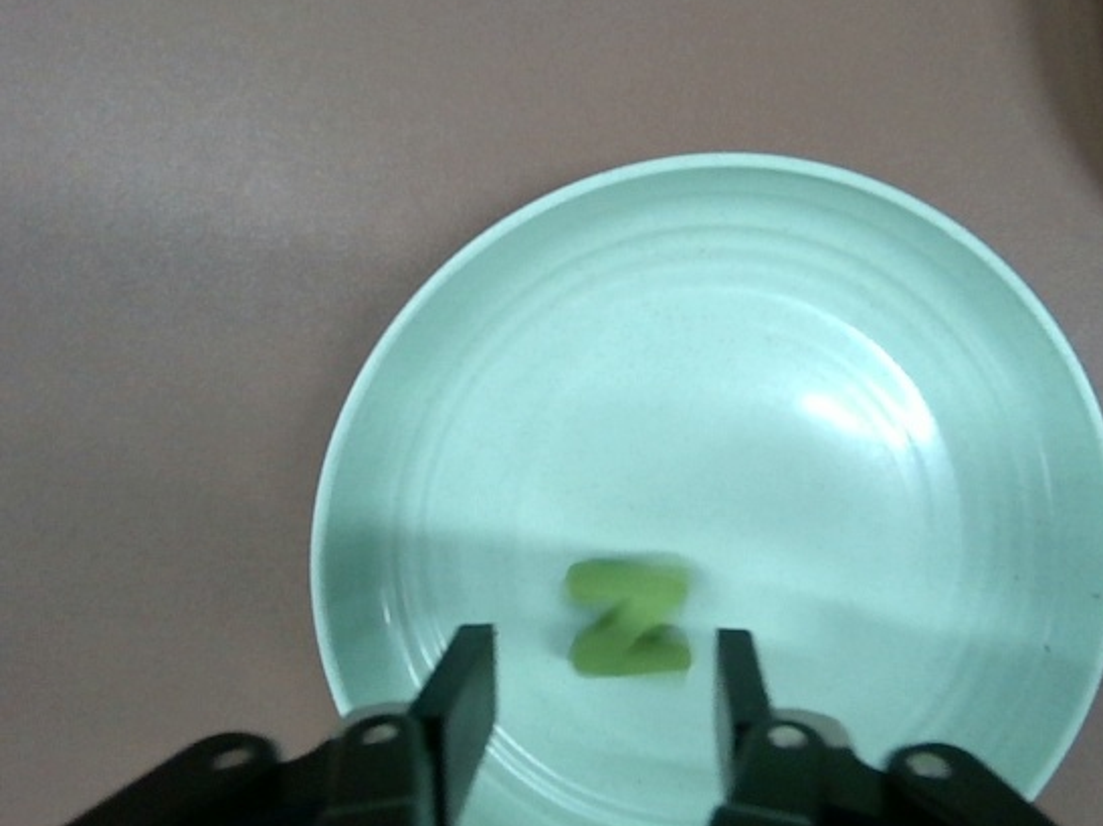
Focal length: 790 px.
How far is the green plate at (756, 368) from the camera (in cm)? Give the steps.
Actual size ≈ 19.6 cm
Edges: (314, 592), (1102, 421)
Apparent size = √((1102 - 314)² + (592 - 421)²) = 806 px
Depth = focal length · actual size / apparent size = 790 · 19.6 / 806 = 19.2 cm
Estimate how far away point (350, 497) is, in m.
0.185
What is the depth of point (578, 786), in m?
0.211
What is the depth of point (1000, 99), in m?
0.216
